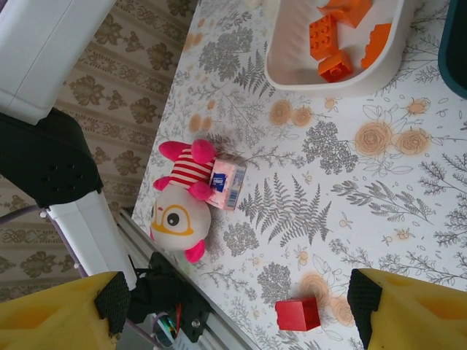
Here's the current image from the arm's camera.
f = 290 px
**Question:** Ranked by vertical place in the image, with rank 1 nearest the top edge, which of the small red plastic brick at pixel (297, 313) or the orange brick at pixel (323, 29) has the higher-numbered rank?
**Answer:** the small red plastic brick

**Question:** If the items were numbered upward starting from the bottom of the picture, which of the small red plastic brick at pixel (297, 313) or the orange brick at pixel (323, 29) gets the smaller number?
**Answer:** the small red plastic brick

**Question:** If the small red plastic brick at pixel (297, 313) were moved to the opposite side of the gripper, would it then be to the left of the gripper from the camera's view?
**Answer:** yes

